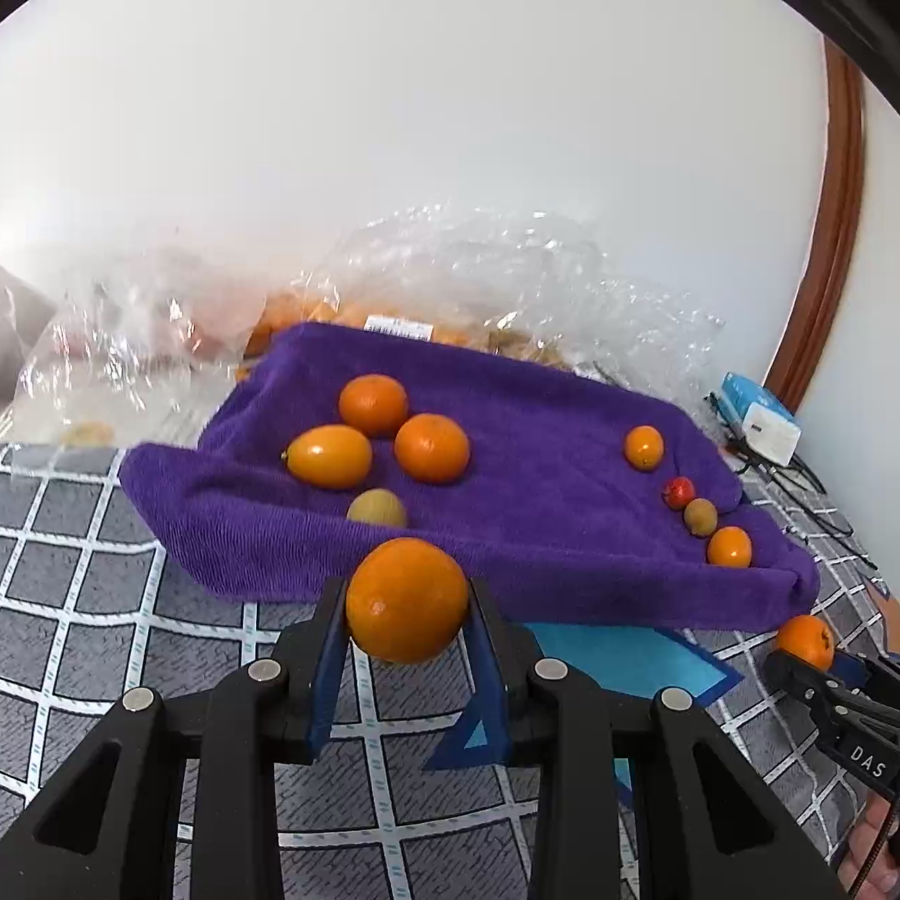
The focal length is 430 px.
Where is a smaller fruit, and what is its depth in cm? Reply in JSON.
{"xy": [376, 507], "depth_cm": 17.3}
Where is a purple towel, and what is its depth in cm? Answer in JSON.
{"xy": [572, 536], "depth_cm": 21.8}
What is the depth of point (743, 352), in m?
0.483
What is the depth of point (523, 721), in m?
0.066
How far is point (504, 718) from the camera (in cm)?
6.7
